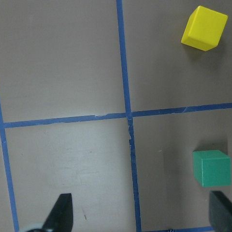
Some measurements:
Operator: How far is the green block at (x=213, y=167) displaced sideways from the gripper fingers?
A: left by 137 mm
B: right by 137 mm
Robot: B
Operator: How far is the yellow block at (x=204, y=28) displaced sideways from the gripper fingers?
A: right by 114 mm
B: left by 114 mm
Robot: A
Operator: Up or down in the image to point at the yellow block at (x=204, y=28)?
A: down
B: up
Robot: B
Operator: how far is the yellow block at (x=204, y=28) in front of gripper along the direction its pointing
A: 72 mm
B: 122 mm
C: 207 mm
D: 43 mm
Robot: C
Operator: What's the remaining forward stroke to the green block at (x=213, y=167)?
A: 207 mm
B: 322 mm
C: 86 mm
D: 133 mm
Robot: A
